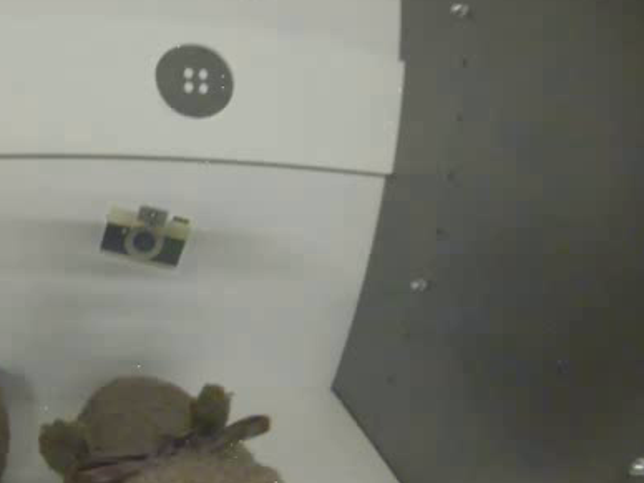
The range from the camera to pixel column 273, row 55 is 0.244 meters.
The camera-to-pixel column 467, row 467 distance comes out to 0.222 meters.
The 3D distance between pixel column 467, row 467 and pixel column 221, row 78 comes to 0.230 meters.
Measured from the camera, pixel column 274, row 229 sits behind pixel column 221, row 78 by 0.036 meters.
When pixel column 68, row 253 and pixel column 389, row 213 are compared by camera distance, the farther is pixel column 389, row 213.
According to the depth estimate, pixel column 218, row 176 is 0.249 meters from the camera.
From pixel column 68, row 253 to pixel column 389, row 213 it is 0.172 meters.
